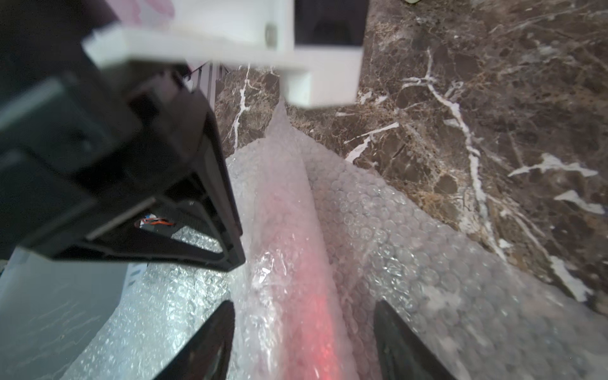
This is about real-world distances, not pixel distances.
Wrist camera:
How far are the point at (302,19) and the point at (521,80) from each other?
It comes to 22.3 centimetres.

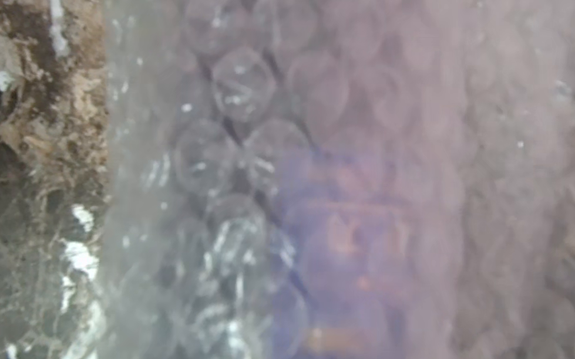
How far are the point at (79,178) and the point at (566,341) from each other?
It comes to 13.8 centimetres.

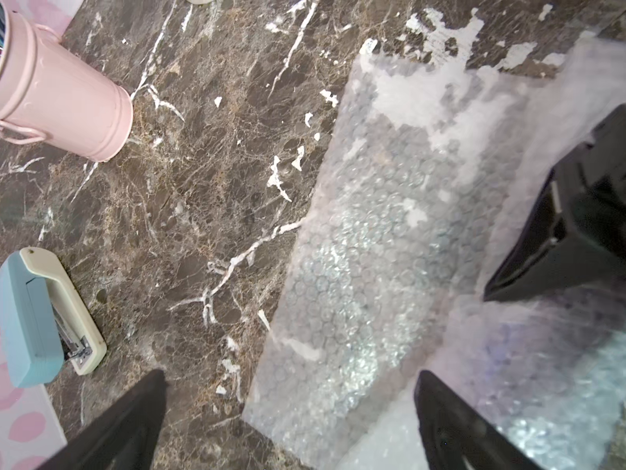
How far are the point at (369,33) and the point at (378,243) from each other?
It comes to 16.9 centimetres.

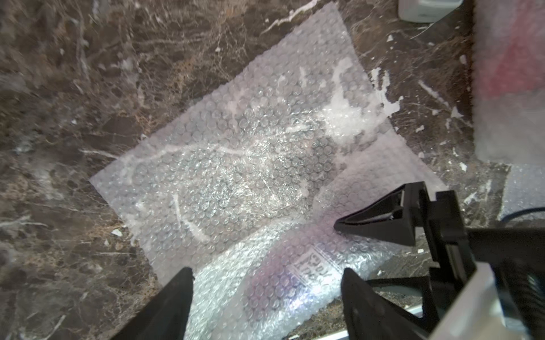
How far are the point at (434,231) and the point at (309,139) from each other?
It comes to 13.3 centimetres.

